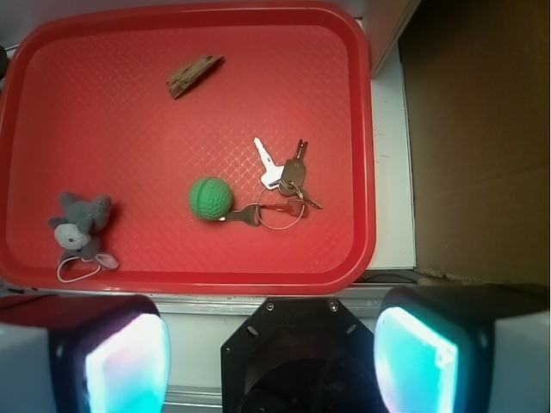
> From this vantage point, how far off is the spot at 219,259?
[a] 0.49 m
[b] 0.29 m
[b] 0.29 m
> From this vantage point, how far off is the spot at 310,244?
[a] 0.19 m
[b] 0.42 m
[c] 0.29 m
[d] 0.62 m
[c] 0.29 m
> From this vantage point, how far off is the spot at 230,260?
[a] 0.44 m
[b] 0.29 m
[b] 0.29 m
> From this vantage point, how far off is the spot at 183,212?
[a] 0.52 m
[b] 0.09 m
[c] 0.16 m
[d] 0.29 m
[d] 0.29 m
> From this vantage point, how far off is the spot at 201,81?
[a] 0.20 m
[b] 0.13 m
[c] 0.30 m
[c] 0.30 m
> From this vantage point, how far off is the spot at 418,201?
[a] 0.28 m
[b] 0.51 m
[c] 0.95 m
[a] 0.28 m
